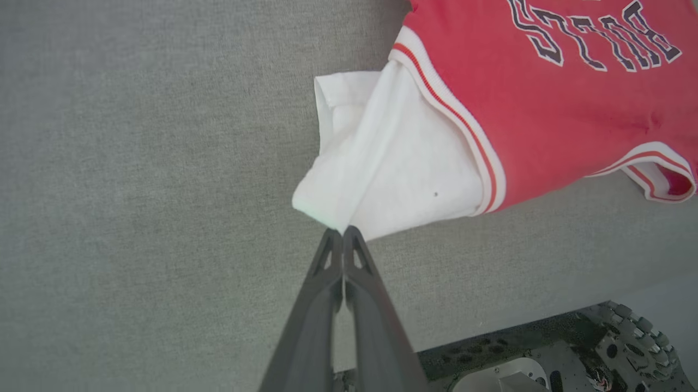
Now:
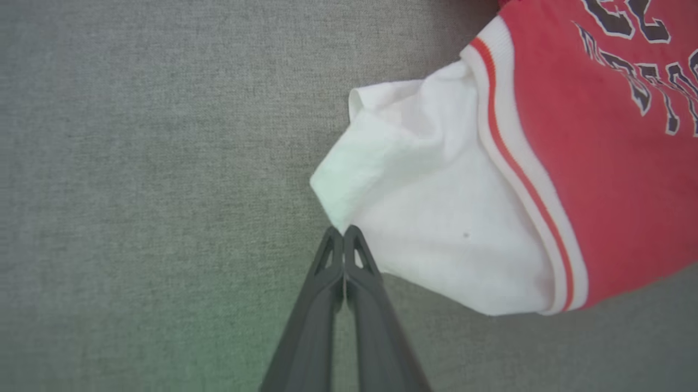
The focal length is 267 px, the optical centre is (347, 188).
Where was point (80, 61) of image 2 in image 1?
[126, 80]
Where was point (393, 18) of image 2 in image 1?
[348, 20]
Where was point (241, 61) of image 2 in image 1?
[237, 70]
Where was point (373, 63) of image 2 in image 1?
[333, 60]
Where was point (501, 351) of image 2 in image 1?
[428, 256]
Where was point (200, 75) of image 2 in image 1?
[210, 84]
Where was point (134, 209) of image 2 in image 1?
[183, 179]
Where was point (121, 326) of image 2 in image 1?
[186, 249]
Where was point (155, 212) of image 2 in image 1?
[196, 179]
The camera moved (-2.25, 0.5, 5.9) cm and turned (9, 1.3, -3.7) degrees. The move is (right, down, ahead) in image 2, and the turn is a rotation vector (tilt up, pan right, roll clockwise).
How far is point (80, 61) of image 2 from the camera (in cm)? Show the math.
Match in image 1: (126, 80)
Lens distortion: too large to triangulate
Depth ~ 11.1 cm
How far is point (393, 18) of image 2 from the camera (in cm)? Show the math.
Match in image 1: (348, 20)
Lens distortion: small
Without the rotation = (348, 20) rotated by (-9, -1.3, 3.7) degrees = (351, 74)
Shift in y = 74 - 18 = 56 px
Pixels from centre = 74 - 188 = -114 px
Depth = (focal length * move down - pixels from centre * move ahead) / shift = (267 * 0.5 - (-114) * 5.9) / 56 = (133.5 - (-672.6)) / 56 = 806.1 / 56 = 14.4 cm
